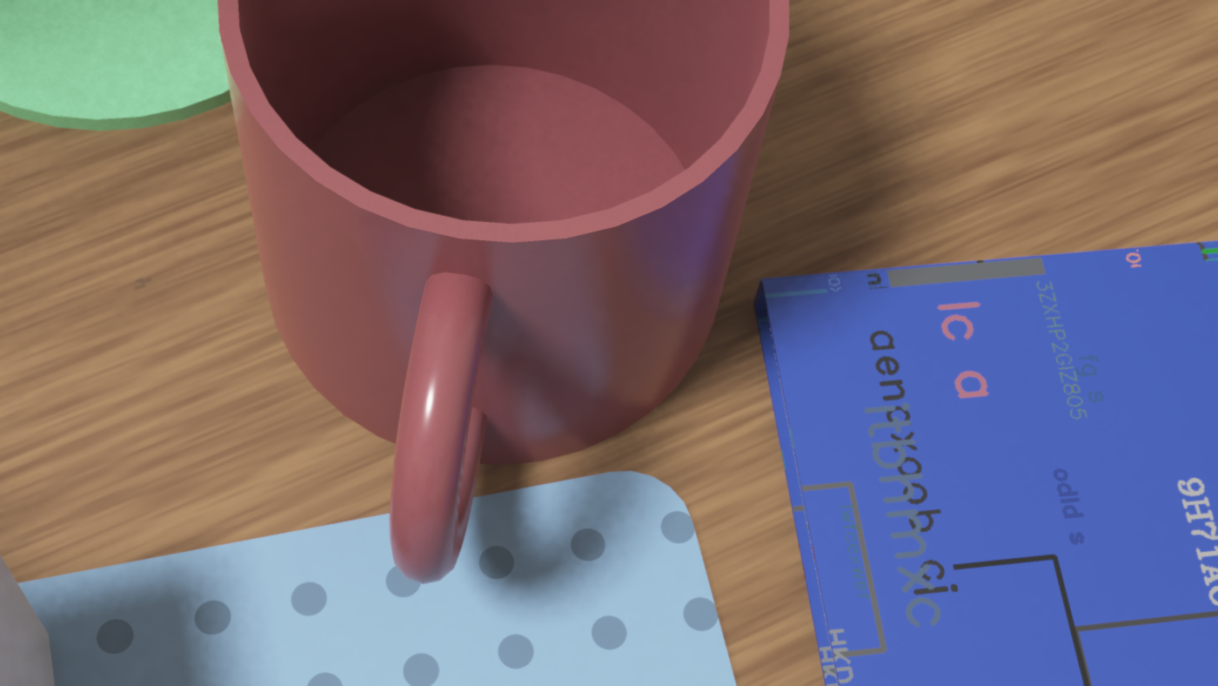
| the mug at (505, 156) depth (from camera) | 0.363 m |
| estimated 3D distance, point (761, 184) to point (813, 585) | 0.082 m |
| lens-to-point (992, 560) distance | 0.327 m |
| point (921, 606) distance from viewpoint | 0.323 m |
